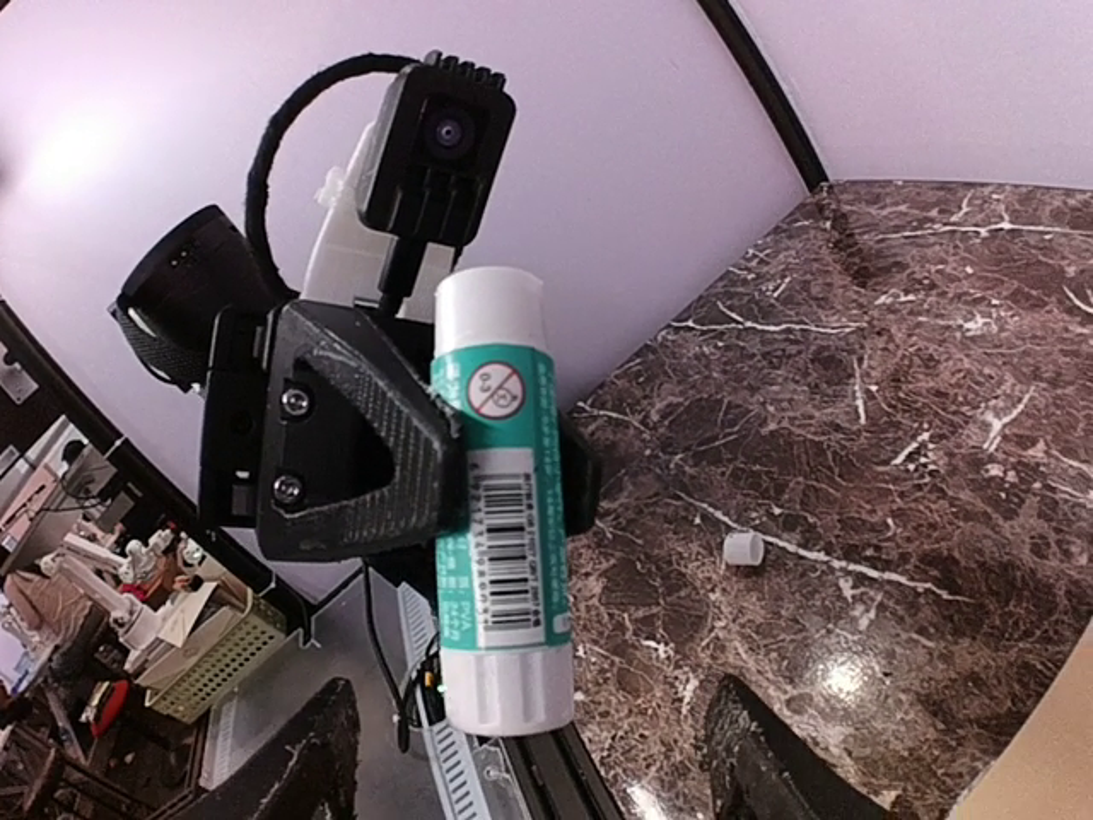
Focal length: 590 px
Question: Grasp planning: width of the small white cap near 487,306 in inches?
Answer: The width across the small white cap near 487,306 works out to 0.8 inches.

